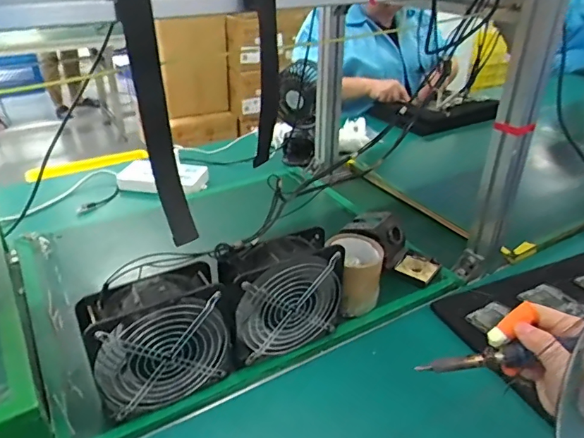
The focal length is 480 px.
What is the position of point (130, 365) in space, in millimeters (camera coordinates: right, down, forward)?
(-172, 156, 511)

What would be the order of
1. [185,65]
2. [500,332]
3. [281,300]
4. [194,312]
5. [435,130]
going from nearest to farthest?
1. [500,332]
2. [194,312]
3. [281,300]
4. [435,130]
5. [185,65]

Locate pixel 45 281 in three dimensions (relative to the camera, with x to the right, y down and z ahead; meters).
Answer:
(-0.379, 0.096, 0.738)

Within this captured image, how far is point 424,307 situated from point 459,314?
0.05 meters

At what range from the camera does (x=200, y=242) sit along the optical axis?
104.6 cm

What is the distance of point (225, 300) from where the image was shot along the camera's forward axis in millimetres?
537

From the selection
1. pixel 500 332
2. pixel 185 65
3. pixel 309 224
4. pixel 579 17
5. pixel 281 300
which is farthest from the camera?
pixel 185 65

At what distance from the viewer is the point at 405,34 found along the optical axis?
147.8 centimetres

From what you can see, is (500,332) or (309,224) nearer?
(500,332)

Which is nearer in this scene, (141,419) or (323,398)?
(141,419)

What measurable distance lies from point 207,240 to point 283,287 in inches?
20.13

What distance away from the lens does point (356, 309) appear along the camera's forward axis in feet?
2.20

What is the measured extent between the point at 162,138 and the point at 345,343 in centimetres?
37.8

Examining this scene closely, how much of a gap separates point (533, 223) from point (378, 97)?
0.56m

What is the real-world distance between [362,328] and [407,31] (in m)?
1.10

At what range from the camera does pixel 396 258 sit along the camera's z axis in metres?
0.78

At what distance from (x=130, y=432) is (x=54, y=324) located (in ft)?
0.74

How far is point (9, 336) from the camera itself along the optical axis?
1.768 ft

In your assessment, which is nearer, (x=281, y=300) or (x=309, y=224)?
(x=281, y=300)

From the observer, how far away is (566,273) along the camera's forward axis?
2.458ft

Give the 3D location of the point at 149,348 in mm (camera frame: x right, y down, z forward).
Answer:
(-150, 137, 506)

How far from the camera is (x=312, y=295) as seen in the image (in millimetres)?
599

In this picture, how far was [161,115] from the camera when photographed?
42.4cm
